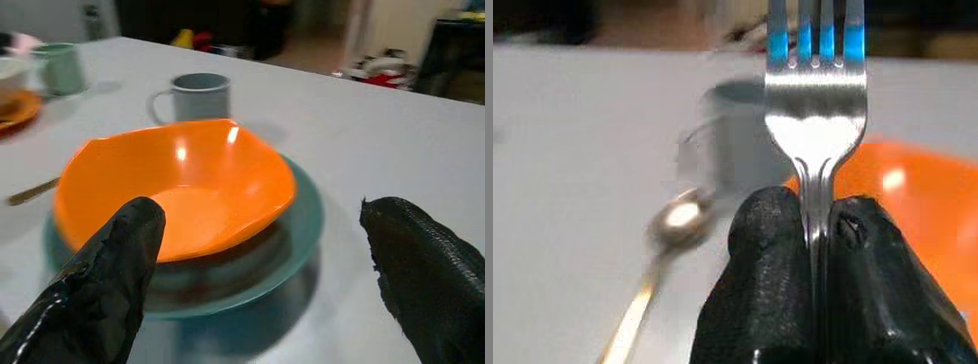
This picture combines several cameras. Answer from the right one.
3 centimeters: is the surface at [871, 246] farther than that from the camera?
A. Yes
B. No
A
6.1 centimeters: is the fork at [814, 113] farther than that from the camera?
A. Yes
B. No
A
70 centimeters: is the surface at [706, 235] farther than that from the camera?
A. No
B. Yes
A
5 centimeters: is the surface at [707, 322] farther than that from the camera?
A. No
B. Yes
B
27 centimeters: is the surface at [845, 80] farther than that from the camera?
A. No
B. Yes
A
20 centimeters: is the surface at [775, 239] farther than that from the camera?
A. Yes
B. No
B
